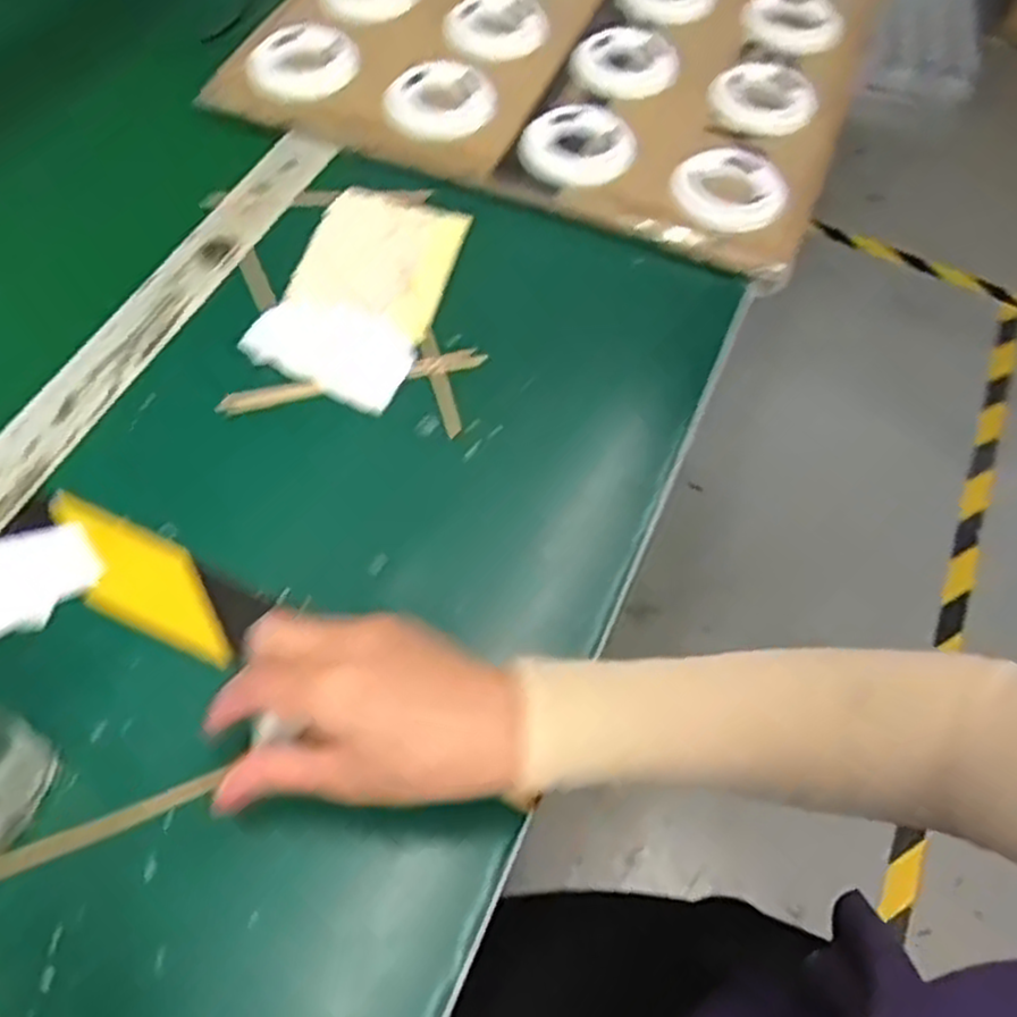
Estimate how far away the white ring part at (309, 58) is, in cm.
64.0
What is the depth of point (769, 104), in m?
0.636
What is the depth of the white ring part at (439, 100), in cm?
61.7
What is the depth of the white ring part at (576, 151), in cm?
59.7
